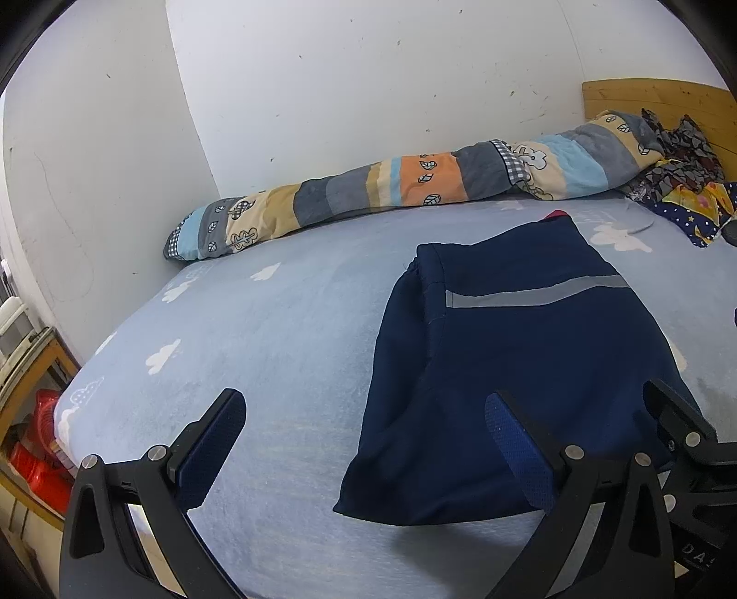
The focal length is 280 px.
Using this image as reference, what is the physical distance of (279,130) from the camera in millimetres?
1101

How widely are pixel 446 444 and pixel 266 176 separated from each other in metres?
1.426

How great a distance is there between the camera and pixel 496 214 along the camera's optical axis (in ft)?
1.863

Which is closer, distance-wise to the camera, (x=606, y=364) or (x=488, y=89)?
(x=606, y=364)

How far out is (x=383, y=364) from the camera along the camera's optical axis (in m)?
0.232

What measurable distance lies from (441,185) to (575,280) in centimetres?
52.5

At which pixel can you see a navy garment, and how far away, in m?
(515, 359), 0.185 m

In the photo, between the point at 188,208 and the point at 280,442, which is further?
the point at 188,208

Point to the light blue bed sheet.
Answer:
(276,332)

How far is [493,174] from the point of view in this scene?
60.0cm

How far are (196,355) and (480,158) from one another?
76.8 centimetres

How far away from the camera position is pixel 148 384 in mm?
363

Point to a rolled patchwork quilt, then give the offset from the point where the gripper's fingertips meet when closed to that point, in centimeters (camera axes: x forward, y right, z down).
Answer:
(414, 184), offset (56.0, 12.5, -36.2)

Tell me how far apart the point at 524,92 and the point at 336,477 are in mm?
1483

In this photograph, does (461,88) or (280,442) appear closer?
(280,442)

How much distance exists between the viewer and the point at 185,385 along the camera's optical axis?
335mm

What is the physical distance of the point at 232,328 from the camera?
1.440 ft

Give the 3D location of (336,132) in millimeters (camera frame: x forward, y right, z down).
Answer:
(1095, -137, -793)

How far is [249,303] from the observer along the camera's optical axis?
1.648 ft

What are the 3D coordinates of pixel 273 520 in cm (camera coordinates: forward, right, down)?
(16.4, -7.1, 16.3)
